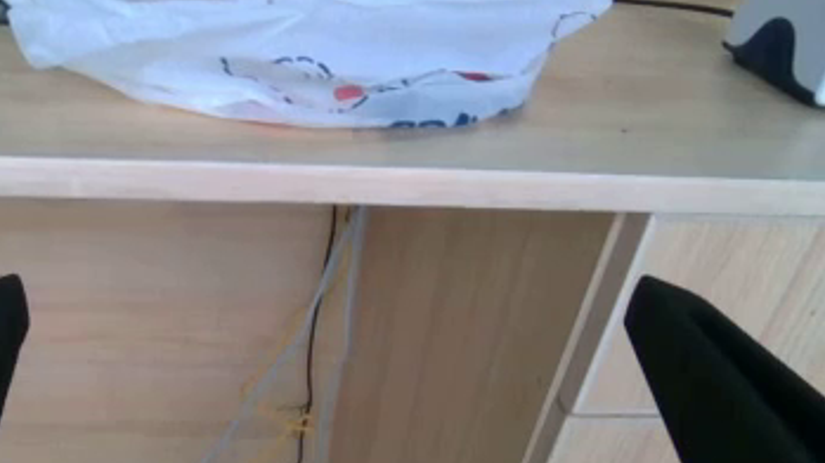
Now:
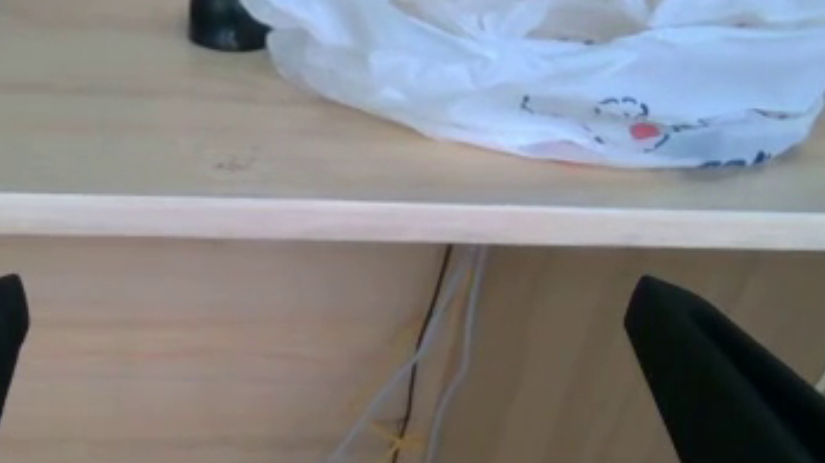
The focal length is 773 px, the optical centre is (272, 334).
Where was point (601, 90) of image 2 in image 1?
[272, 50]
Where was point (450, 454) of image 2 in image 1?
[342, 439]
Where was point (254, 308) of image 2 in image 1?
[143, 291]
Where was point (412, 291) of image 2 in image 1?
[301, 274]
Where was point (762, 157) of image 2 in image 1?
[465, 119]
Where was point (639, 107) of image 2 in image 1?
[317, 66]
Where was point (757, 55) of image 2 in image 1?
[459, 18]
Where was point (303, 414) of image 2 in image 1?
[205, 399]
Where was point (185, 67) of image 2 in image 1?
out of view
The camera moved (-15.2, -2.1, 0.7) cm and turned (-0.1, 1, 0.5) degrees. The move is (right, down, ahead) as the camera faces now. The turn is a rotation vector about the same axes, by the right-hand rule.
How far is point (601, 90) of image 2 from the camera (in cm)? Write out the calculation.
Match in image 1: (272, 50)
Lens distortion: small
Corrected for the turn = (272, 50) rotated by (0.1, -1, -0.5) degrees = (256, 48)
Shift in x = 256 - 601 = -345 px
Pixels from centre = 256 - 272 = -16 px
Depth = (focal length × move right - pixels from centre × move ahead) / shift = (773 × (-15.2) - (-16) × 0.7) / (-345) = (-11749.6 - (-11.2)) / (-345) = -11738.4 / (-345) = 34.0 cm
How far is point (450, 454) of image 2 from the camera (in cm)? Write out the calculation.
Match in image 1: (342, 439)
Lens distortion: small
Corrected for the turn = (342, 439) rotated by (0.1, -1, -0.5) degrees = (329, 437)
Shift in x = 329 - 450 = -121 px
Pixels from centre = 329 - 272 = 57 px
Depth = (focal length × move right - pixels from centre × move ahead) / shift = (773 × (-15.2) - 57 × 0.7) / (-121) = (-11749.6 - 39.9) / (-121) = -11789.5 / (-121) = 97.4 cm
